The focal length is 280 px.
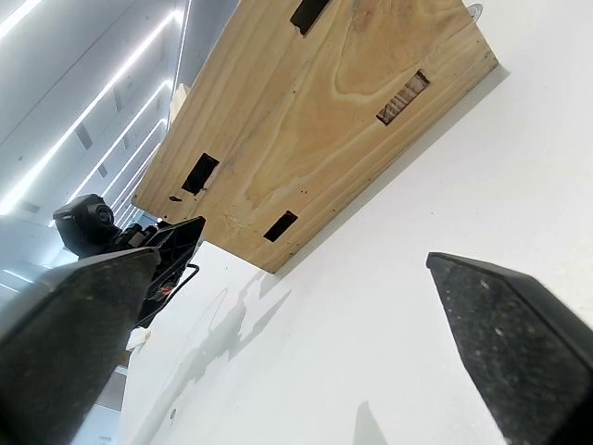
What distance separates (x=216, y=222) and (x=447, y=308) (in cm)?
21.3

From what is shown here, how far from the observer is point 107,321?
7.2cm

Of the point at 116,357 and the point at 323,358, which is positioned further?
the point at 323,358

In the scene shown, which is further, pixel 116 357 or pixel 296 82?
pixel 296 82

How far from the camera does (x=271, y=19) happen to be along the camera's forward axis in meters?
0.179

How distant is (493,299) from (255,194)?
8.04 inches

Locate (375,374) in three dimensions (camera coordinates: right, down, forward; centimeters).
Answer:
(3.9, 6.6, 13.8)

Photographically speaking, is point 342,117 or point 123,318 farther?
point 342,117

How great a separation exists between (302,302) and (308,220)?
0.261 ft

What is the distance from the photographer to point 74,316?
6.1 centimetres

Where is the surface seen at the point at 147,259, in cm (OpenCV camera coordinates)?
(-4.8, 0.7, 9.2)

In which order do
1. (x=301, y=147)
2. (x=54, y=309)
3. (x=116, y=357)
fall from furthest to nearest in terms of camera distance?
(x=301, y=147) → (x=116, y=357) → (x=54, y=309)

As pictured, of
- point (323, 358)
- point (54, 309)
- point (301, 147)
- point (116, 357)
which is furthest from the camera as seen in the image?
point (301, 147)

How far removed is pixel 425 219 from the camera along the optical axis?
0.169 m

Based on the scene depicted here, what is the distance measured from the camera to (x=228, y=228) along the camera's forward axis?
0.263 meters

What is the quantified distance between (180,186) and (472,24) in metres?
0.242

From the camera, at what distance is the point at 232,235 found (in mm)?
268

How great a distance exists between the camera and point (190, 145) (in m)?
0.219

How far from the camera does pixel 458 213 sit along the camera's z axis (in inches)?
6.04

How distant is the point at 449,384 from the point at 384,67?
0.197 meters

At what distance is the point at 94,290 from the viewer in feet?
0.223

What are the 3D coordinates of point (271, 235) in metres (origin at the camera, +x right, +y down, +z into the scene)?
(-0.023, -0.004, 0.271)

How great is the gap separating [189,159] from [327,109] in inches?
4.51
